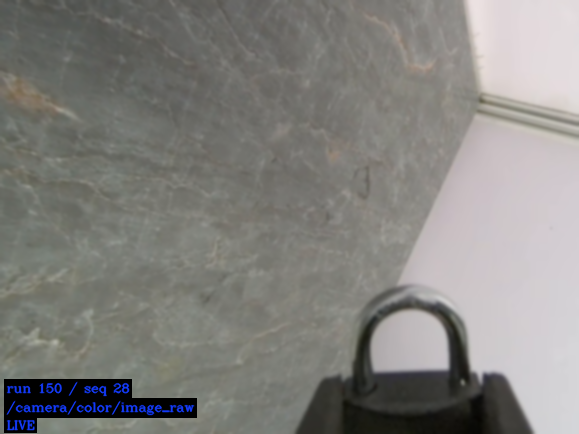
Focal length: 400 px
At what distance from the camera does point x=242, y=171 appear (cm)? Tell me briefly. 33.3 cm or so.
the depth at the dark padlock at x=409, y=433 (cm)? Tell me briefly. Maybe 8.5 cm.
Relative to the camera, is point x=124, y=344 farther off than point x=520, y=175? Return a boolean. False
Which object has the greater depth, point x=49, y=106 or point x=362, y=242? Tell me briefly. point x=362, y=242
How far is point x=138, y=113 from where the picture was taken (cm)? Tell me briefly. Estimated at 26.3 cm.
